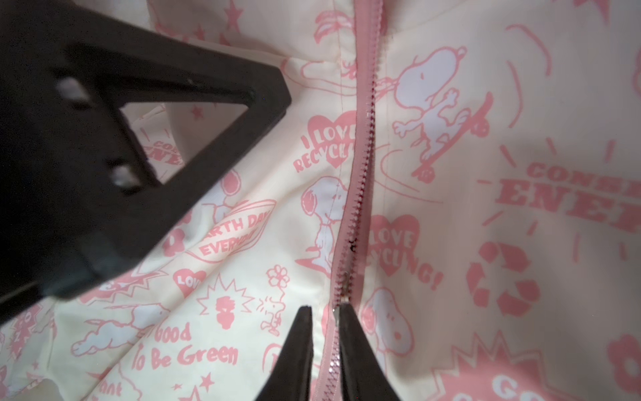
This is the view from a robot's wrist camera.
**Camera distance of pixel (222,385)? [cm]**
The estimated depth of pixel (222,385) from the camera is 13 cm.

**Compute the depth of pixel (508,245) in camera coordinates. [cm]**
Along the camera's viewing axis, pixel (508,245) is 9 cm out.

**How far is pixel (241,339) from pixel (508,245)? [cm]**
The estimated distance from pixel (508,245) to pixel (241,339) is 15 cm.

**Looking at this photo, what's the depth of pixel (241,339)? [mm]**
The depth of pixel (241,339) is 134 mm.

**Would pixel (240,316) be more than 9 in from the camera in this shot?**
no

